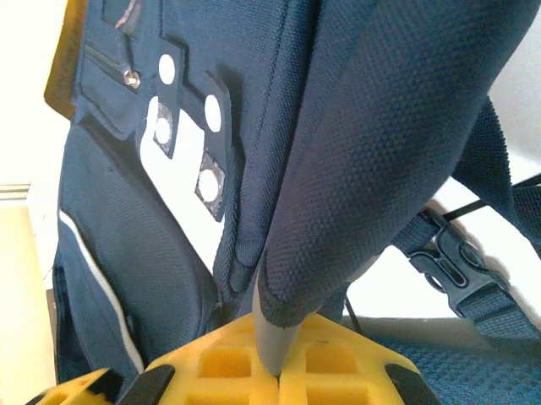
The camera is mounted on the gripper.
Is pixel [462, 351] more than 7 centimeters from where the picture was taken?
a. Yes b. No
a
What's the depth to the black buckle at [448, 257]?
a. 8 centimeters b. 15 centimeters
b
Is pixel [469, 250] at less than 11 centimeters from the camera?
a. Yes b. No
b
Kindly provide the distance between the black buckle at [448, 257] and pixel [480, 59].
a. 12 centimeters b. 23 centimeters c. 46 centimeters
a
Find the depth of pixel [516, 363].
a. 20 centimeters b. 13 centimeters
b
